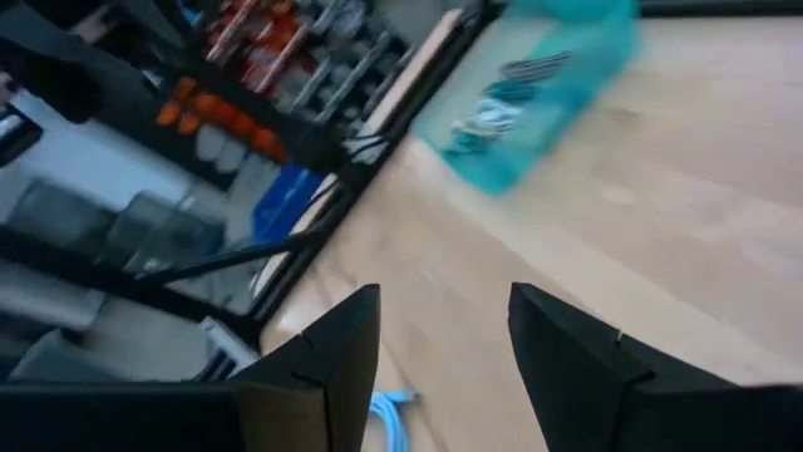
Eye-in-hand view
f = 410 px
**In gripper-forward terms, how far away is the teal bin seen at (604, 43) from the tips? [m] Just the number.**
0.376

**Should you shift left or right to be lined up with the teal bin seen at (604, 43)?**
right

